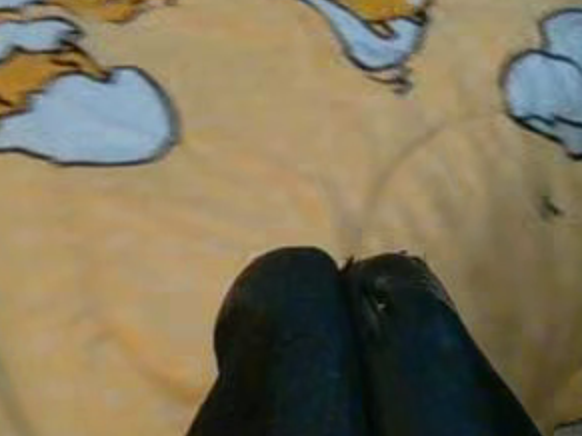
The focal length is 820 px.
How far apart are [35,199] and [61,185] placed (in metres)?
0.02

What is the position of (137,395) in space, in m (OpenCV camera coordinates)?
(-0.067, 0.077, 0.352)

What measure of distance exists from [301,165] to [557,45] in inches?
10.88

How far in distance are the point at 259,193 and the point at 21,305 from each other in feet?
0.48

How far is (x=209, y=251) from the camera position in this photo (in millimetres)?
417

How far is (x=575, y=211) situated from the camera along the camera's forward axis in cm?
55.7

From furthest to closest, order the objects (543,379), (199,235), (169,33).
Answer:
1. (169,33)
2. (543,379)
3. (199,235)

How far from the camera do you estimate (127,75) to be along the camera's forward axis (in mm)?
565

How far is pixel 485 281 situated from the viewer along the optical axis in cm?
47.4

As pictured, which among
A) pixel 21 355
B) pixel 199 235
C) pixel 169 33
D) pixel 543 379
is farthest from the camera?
pixel 169 33

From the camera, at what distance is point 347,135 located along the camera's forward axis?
20.12 inches

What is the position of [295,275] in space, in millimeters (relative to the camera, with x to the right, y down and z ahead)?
(1, 6, 88)

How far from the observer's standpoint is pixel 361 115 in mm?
529

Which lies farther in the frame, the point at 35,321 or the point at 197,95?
the point at 197,95

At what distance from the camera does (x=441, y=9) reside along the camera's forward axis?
66.4 cm

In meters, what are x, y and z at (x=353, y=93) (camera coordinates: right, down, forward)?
(0.042, -0.084, 0.550)

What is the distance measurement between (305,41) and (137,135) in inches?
6.56

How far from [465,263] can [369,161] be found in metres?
0.08

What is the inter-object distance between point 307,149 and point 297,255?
1.317 ft

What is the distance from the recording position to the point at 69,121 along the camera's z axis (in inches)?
20.16

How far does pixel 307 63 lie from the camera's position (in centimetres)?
58.1

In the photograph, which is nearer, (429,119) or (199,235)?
(199,235)

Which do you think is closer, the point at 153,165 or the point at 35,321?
the point at 35,321
